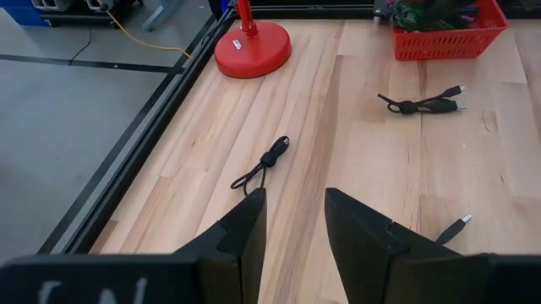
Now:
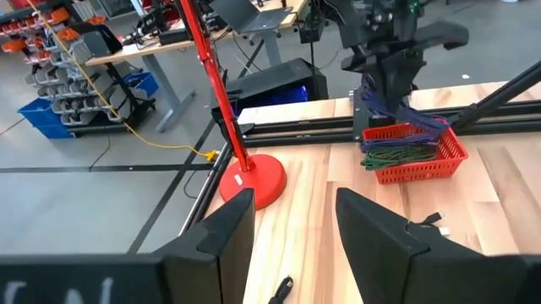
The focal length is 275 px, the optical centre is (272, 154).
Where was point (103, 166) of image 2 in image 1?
[85, 61]
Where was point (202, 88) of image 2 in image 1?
out of view
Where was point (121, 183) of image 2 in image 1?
[105, 81]
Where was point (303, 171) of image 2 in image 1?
[310, 44]
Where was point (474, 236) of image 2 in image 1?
[492, 113]
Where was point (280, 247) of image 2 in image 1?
[278, 111]
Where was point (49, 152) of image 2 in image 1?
[21, 40]
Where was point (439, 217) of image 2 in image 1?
[458, 91]
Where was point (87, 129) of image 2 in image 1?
[64, 17]
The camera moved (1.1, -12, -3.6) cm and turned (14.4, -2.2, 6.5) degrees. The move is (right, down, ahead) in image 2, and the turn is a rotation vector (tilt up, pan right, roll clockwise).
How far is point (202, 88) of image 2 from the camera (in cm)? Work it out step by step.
In image 1: out of view, so can't triangulate
Estimated depth ≈ 322.7 cm
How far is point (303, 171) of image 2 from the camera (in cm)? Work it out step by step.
In image 1: (310, 44)
Lens distortion: small
Corrected for the turn = (310, 44) rotated by (-14.4, 2.2, -6.5) degrees = (310, 114)
Parallax in y = 114 - 171 = -57 px
Pixels from centre = 114 - 154 = -40 px
Depth = (focal length * move down - pixels from centre * move ahead) / parallax = (275 * (-12) - (-40) * (-3.6)) / (-57) = (-3300 - 144) / (-57) = -3444 / (-57) = 60.4 cm
